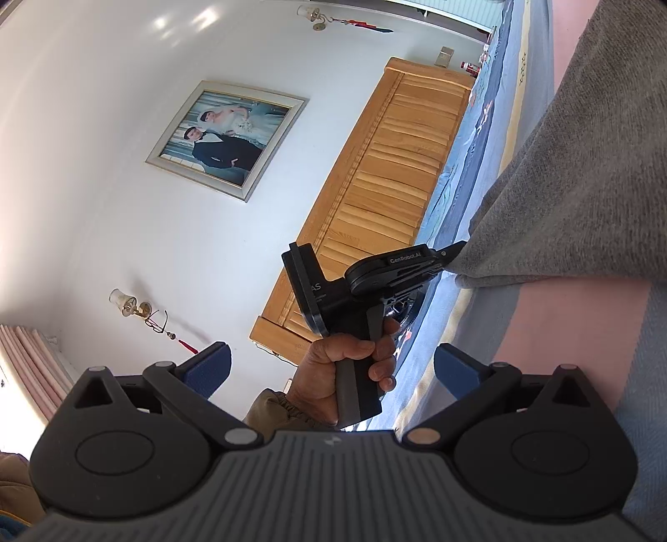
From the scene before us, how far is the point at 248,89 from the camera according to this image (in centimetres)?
182.8

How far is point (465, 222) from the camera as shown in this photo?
51.6 centimetres

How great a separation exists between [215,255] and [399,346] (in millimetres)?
1291

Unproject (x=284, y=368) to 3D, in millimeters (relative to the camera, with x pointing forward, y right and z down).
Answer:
(1523, -267, 490)

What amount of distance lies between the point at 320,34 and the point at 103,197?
203.7cm

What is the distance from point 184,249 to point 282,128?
934 millimetres

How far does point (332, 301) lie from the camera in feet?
0.960

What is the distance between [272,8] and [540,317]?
10.232 ft

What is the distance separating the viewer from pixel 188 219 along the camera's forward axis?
1.698 meters

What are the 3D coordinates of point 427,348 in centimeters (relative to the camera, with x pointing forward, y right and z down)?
(42.5, 13.1, 10.9)

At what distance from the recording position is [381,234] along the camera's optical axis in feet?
4.516

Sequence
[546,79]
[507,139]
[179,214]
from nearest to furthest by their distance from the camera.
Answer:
[546,79], [507,139], [179,214]

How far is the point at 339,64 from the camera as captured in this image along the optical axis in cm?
180.6

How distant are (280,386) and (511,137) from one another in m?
1.482

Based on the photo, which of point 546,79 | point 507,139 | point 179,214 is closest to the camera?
point 546,79

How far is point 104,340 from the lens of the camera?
163.2 cm

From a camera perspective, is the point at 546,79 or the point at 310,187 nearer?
the point at 546,79

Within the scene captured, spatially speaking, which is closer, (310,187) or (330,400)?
(330,400)

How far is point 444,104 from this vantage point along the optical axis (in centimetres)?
144.3

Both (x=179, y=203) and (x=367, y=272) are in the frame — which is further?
(x=179, y=203)

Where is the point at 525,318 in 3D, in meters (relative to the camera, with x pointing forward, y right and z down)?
(0.174, 0.123, 0.030)

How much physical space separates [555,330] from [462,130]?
1306 millimetres

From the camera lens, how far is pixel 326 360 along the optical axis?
11.73 inches
